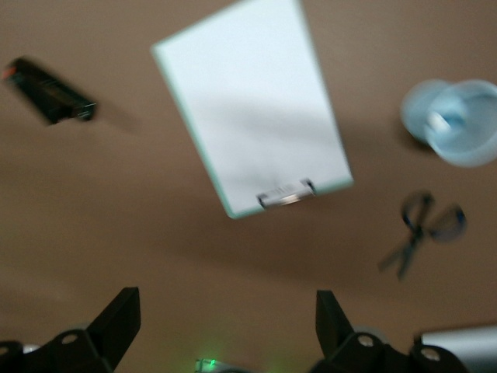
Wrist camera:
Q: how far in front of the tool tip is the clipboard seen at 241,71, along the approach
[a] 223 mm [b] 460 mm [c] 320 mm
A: c
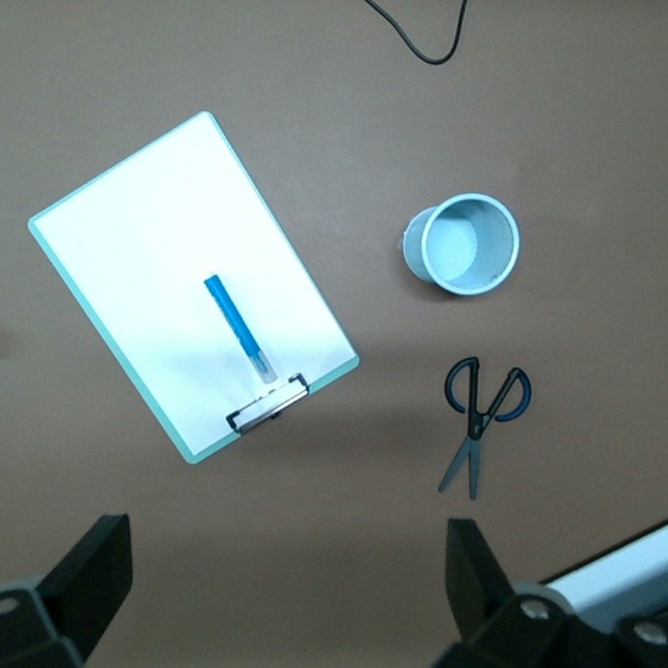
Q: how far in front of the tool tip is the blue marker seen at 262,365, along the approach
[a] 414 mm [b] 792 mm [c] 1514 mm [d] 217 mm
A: a
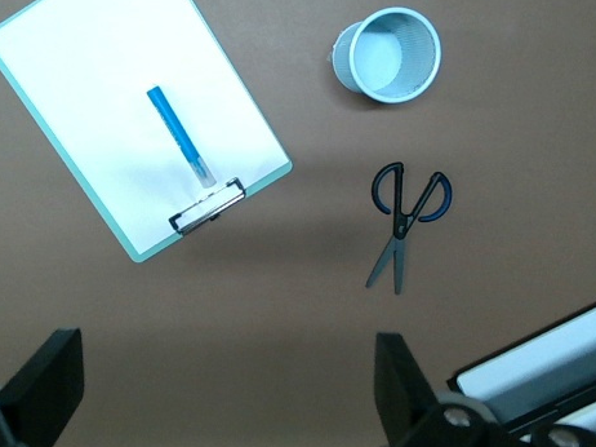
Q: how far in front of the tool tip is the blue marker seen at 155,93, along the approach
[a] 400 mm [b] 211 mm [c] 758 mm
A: a
